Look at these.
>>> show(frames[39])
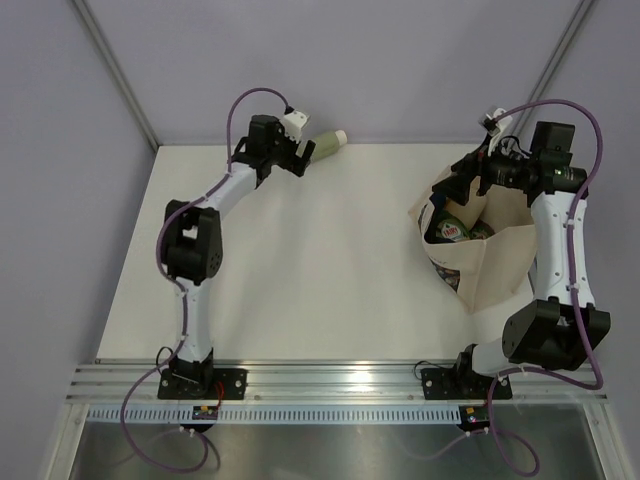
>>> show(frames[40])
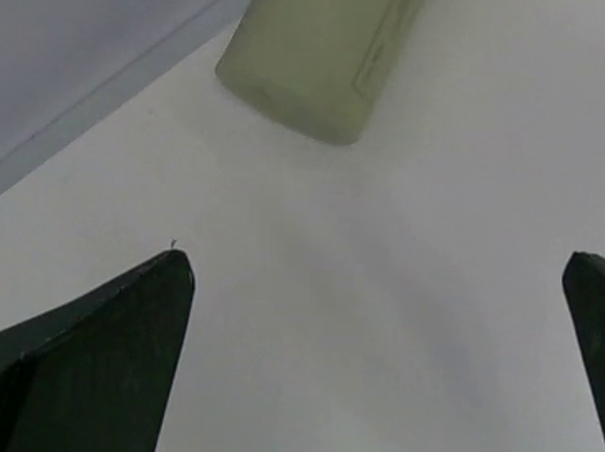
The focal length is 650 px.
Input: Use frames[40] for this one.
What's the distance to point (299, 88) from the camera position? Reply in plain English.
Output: I'd say 254 mm.
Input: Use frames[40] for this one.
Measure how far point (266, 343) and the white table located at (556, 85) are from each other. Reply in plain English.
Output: Around 180 mm, point to point.
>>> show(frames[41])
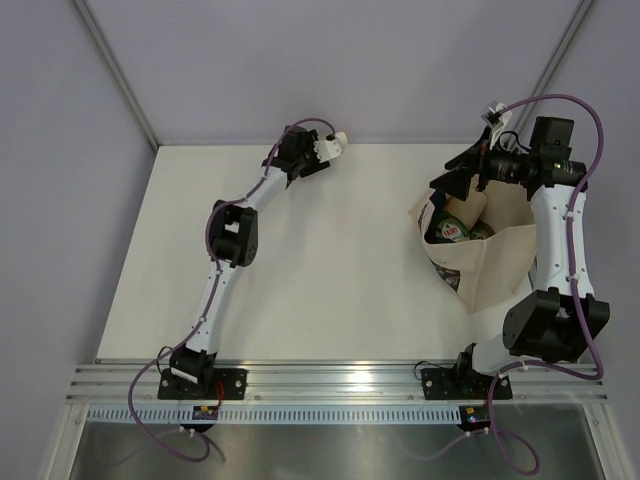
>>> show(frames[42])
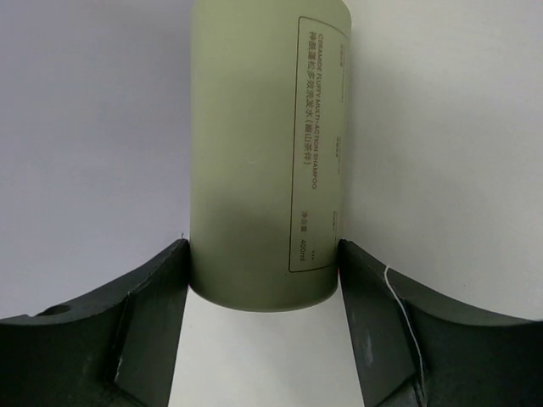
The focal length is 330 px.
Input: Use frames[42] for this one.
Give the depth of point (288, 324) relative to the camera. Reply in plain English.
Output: It's roughly 188 mm from the lens.
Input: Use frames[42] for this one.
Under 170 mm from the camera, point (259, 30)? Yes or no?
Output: yes
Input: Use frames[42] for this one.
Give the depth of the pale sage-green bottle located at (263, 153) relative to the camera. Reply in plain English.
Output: The pale sage-green bottle located at (263, 153) sits about 110 mm away.
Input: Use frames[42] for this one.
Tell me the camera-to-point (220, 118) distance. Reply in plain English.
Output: 111 mm or so.
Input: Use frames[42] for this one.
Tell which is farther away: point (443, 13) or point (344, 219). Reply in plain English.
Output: Point (344, 219) sits farther back.
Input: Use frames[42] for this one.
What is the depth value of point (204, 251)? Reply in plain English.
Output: I'd say 121 mm.
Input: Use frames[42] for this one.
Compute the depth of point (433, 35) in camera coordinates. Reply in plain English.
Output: About 129 mm.
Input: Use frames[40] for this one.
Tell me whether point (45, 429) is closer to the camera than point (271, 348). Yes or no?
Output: yes
